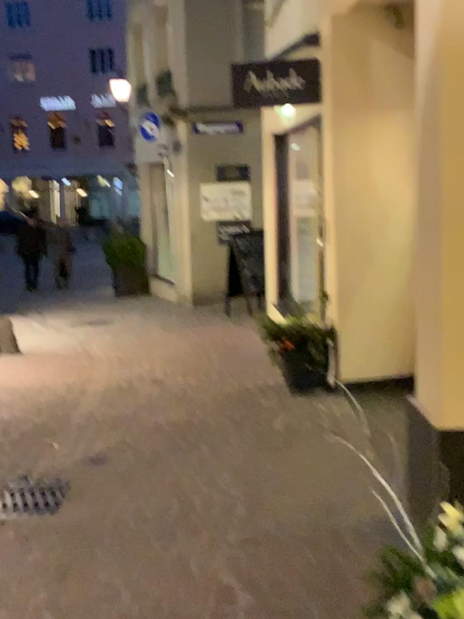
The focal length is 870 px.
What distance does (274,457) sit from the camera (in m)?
4.71

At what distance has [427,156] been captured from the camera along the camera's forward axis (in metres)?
3.54

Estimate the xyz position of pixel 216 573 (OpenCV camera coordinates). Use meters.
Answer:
(-0.06, 1.03, 3.46)

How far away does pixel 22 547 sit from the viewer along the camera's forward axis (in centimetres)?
375

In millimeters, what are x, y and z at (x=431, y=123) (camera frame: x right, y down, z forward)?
(798, -746, 3483)

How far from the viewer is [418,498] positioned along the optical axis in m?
3.57

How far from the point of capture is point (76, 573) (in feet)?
11.5

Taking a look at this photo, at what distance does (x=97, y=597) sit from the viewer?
3254 millimetres

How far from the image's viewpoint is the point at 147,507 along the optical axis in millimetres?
4153

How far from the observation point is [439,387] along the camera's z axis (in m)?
3.67

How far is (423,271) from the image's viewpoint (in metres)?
3.70
